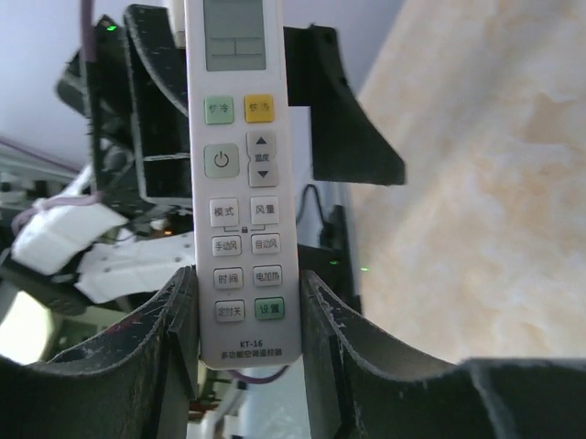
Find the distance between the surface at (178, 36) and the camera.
0.191 m
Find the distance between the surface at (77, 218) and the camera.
0.403 m
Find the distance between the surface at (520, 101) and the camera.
0.265 m
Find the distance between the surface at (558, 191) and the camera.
0.222 m
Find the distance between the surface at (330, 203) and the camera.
0.598 m
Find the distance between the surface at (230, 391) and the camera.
0.865 m
